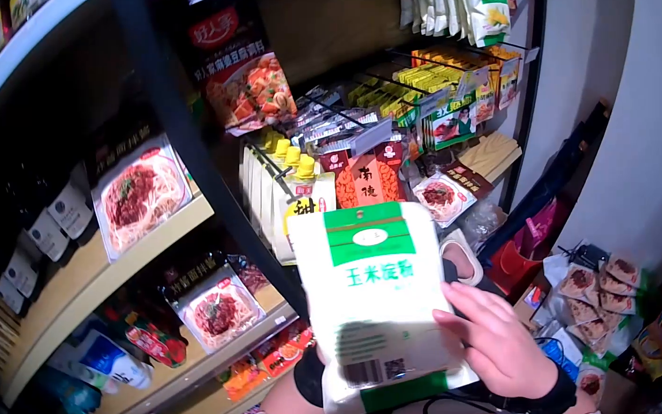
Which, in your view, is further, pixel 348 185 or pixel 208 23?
pixel 348 185

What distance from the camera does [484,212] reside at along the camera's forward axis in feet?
3.863

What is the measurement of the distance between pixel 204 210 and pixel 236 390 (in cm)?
62.5

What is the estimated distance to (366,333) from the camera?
0.232 meters

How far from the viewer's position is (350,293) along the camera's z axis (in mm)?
246

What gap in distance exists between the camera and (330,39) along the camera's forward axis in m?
0.629

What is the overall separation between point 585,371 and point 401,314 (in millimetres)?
799

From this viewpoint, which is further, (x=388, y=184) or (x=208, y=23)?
(x=388, y=184)

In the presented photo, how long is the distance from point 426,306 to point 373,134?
27.6 centimetres

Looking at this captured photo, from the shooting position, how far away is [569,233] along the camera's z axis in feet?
2.386

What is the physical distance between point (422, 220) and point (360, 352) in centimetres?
15.2

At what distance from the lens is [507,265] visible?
3.213ft

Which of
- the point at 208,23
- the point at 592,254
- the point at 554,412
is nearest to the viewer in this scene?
the point at 554,412

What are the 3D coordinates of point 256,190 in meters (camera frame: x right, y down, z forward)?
(-0.134, -0.028, 0.510)

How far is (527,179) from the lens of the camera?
1042 mm

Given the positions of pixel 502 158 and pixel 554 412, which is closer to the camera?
pixel 554 412

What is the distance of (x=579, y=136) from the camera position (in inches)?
24.16

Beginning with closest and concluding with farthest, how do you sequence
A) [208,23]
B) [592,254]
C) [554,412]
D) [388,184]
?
[554,412]
[208,23]
[388,184]
[592,254]

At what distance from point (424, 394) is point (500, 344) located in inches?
3.34

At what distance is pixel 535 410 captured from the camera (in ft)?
0.725

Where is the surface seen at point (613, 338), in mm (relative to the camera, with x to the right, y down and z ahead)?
(779, 400, 462)

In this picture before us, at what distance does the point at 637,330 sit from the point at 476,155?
82.4 centimetres

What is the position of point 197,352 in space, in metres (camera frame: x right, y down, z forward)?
(-0.279, 0.285, 0.486)
